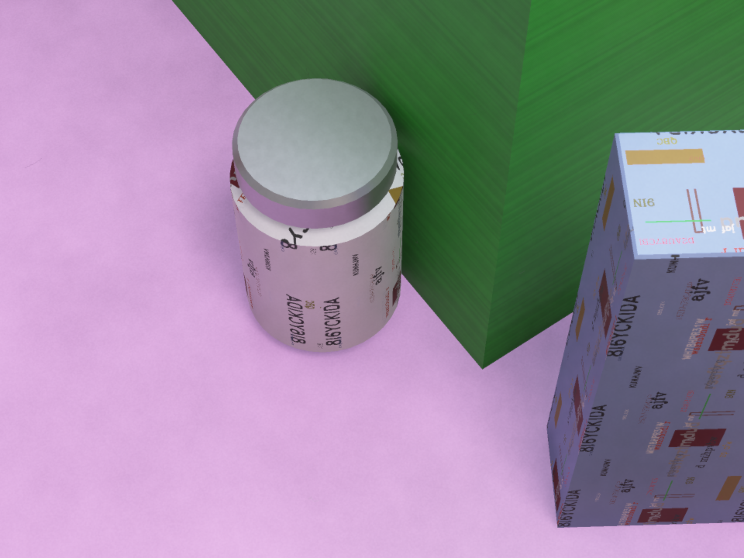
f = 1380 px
- depth to the jar at (x=318, y=213): 450 mm
- the surface at (x=364, y=293) depth estimate: 496 mm
- measured depth of the surface at (x=563, y=440): 469 mm
- the surface at (x=432, y=148) depth value: 460 mm
